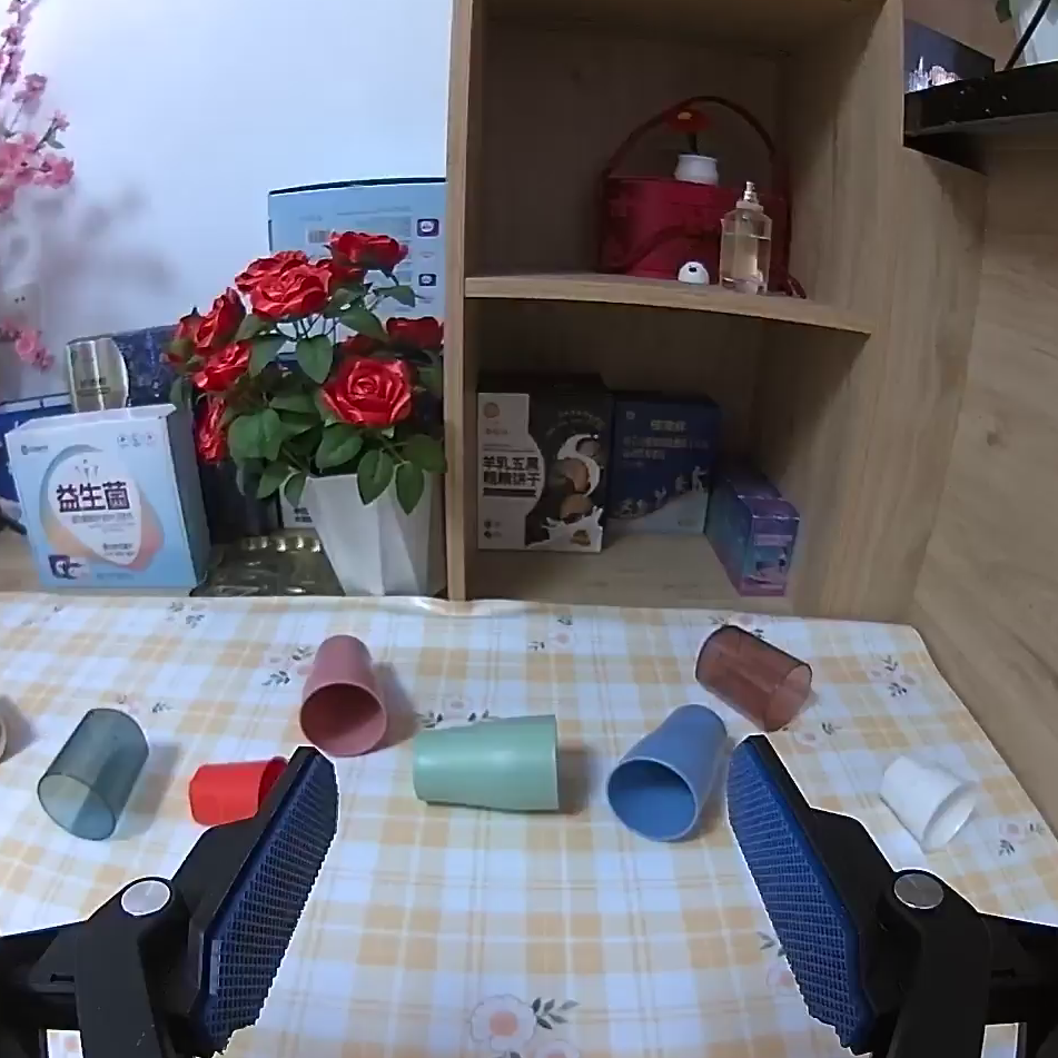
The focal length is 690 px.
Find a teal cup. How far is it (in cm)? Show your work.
Pixel: (496, 761)
Edges: (414, 767), (557, 763)
Size in pixels = sqrt((557 - 414)^2 + (767 - 763)^2) = 143 px
True size ≈ 10.1 cm
Distance from the camera = focal length * true size / size in pixels = 690 * 10.1 / 143 = 48.7 cm
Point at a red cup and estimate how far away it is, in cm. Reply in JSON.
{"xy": [225, 791], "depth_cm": 42.8}
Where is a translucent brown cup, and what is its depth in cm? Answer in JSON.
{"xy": [744, 671], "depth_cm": 58.8}
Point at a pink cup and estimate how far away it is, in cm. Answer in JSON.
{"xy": [343, 701], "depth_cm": 56.7}
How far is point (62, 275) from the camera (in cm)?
86.9
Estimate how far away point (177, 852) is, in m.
0.432
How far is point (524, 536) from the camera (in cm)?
92.8
